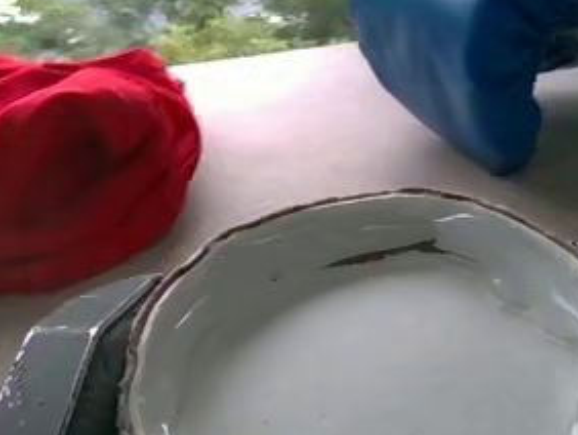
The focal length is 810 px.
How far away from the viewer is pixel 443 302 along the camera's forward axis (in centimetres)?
8.2

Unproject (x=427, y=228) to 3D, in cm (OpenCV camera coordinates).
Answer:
(1.5, 0.1, 8.6)

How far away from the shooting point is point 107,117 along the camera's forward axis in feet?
0.978

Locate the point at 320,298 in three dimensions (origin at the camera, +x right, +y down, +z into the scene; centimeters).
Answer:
(0.3, 0.8, 8.3)

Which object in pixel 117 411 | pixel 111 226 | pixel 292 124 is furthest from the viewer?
pixel 292 124

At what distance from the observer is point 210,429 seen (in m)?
0.070

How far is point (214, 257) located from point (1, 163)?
0.222 meters

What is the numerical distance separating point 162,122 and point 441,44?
12.7cm

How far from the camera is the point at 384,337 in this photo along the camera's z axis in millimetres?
79

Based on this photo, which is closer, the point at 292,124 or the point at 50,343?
the point at 50,343

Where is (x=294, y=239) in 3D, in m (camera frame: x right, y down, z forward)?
(0.001, 0.002, 0.085)

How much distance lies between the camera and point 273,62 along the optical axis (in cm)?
51.6

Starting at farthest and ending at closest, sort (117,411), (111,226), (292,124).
(292,124) > (111,226) > (117,411)

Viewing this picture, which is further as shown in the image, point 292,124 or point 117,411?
point 292,124

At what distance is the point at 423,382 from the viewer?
74mm

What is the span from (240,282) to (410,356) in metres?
0.019

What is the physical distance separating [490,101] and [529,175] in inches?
1.81

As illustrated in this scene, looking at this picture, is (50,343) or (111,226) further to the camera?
(111,226)

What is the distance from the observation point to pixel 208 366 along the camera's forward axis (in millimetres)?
76

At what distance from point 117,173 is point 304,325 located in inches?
9.33

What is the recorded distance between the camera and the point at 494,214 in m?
0.084

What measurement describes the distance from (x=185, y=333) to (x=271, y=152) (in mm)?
320

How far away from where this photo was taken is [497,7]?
0.325 meters
